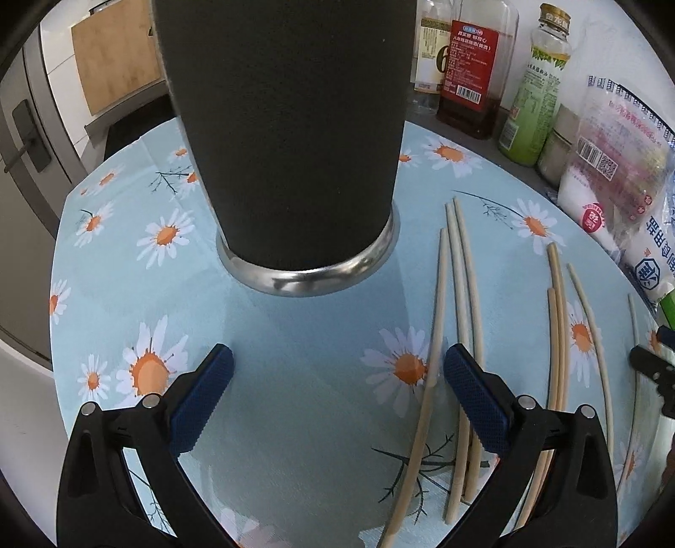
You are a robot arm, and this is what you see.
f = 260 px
Query: Tell me the distance between the camera and the pale blue daisy-print tablecloth located at (295, 358). Tell me briefly.
Result: Depth: 114 mm.
Query: Tell me the distance between the camera and pixel (303, 108). Tell me briefly.
Result: Depth: 67 mm.
Query: Tell me the distance between the camera and pixel (163, 341). Tell me briefly.
Result: Depth: 116 mm.
Query: Tell me the distance between the camera and pixel (413, 170). Tell me briefly.
Result: Depth: 196 mm.
Query: Tell me the distance between the camera and the red label located at (473, 72). Tell me briefly.
Result: Depth: 190 mm.
Query: Tell me the distance between the camera and pixel (473, 402). Tell me briefly.
Result: Depth: 79 mm.
Query: the depth at pixel (359, 66)? Tell me briefly.
Result: Its depth is about 61 mm.
Query: Distance of pixel (553, 277) from the lens? Tell me briefly.
Result: Depth: 136 mm.
